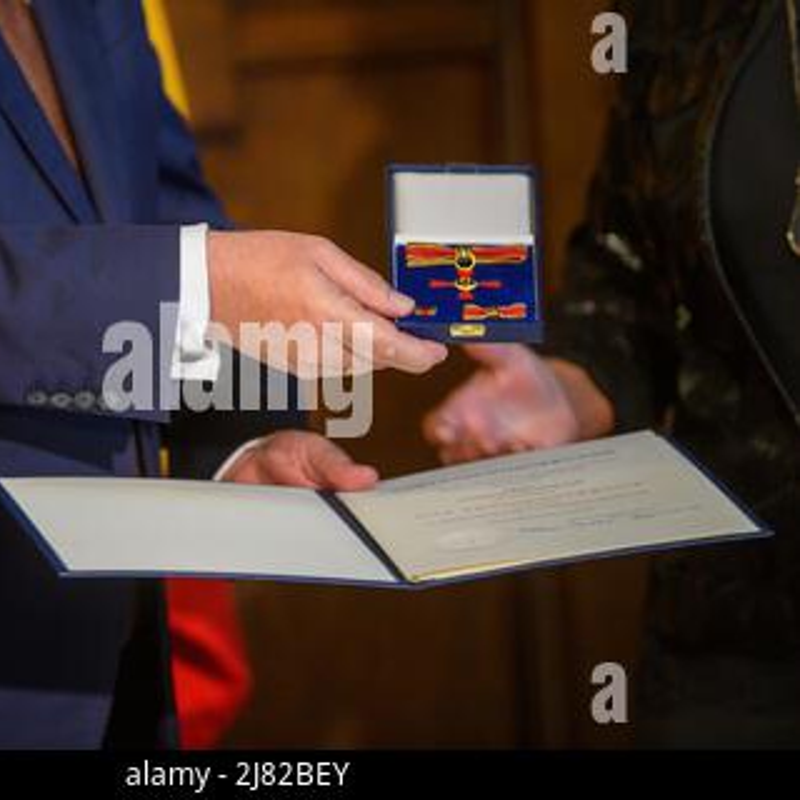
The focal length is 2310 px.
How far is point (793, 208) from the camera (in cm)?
157.6
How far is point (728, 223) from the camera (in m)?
1.604
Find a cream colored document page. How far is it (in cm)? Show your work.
Location: (546, 508)
Edges: (366, 523), (721, 493)
Span in the image = sqrt((721 - 366)^2 + (523 - 493)^2) = 356 px
Real span ≈ 22.2 cm
Distance = focal length * real span / span in the image = 2310 * 22.2 / 356 = 144.1 cm
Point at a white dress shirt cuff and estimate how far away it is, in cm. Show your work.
Location: (193, 311)
Edges: (193, 226), (196, 378)
Span in the image = sqrt((196 - 193)^2 + (378 - 226)^2) = 152 px
Real span ≈ 9.1 cm
Distance = focal length * real span / span in the image = 2310 * 9.1 / 152 = 138.3 cm
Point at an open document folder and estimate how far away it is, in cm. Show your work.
Location: (388, 516)
Edges: (36, 538), (741, 508)
Span in the image = sqrt((741 - 36)^2 + (538 - 508)^2) = 706 px
Real span ≈ 43.1 cm
Distance = focal length * real span / span in the image = 2310 * 43.1 / 706 = 141.0 cm
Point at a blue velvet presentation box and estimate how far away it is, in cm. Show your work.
Location: (466, 251)
Edges: (438, 166), (496, 341)
Span in the image = sqrt((496 - 438)^2 + (341 - 166)^2) = 184 px
Real span ≈ 11.2 cm
Distance = focal length * real span / span in the image = 2310 * 11.2 / 184 = 140.6 cm
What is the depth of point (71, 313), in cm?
137.2
